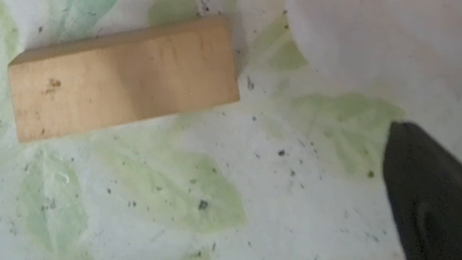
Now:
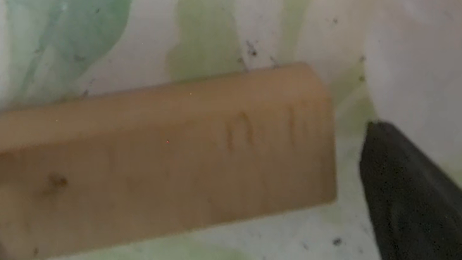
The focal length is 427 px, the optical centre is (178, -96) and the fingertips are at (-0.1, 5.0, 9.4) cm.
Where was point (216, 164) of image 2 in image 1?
[154, 72]
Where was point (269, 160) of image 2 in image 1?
[188, 70]
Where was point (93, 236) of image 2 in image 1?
[79, 122]
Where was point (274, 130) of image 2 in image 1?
[191, 49]
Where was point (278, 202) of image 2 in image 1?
[198, 101]
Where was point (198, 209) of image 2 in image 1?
[144, 104]
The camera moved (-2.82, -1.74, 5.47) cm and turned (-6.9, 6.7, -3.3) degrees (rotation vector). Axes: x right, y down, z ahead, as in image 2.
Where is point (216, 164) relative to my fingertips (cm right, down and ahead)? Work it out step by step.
Match in image 1: (154, 72)
Lens distortion: small
Without the rotation = (154, 72) rotated by (6.9, -6.7, 3.3) degrees = (97, 14)
Parallax in y = 14 - 164 = -150 px
Pixels from centre = 14 - (-96) = 110 px
Depth = (focal length * move down - pixels from centre * move ahead) / parallax = (427 * (-1.74) - 110 * 5.47) / (-150) = (-742.98 - 601.7) / (-150) = -1344.68 / (-150) = 9.0 cm
Right of the camera: about 0.8 cm
Down from the camera: about 5.1 cm
Offset = (right, down, depth) - fingertips = (0.8, 5.1, 9.0) - (-0.1, 5.0, 9.4) = (0.9, 0.1, -0.4) cm
Is that point where the fingertips would close? yes
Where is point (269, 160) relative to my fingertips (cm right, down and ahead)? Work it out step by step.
Match in image 1: (188, 70)
Lens distortion: small
Without the rotation = (188, 70) rotated by (6.9, -6.7, 3.3) degrees = (131, 13)
Parallax in y = 13 - 160 = -147 px
Pixels from centre = 13 - (-96) = 109 px
Depth = (focal length * move down - pixels from centre * move ahead) / parallax = (427 * (-1.74) - 109 * 5.47) / (-147) = (-742.98 - 596.23) / (-147) = -1339.21 / (-147) = 9.1 cm
Right of the camera: about 2.0 cm
Down from the camera: about 5.1 cm
Offset = (right, down, depth) - fingertips = (2.0, 5.1, 9.1) - (-0.1, 5.0, 9.4) = (2.1, 0.1, -0.3) cm
Is that point where the fingertips would close? maybe
